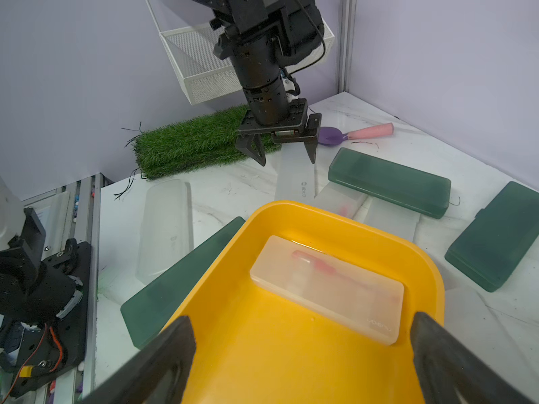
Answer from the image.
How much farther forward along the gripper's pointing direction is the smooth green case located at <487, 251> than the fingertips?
18.7 centimeters ahead.
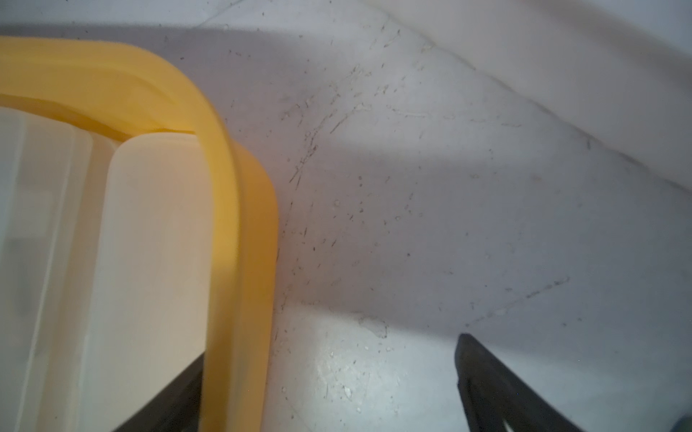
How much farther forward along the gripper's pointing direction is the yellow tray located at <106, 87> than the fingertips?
3.7 centimeters ahead.
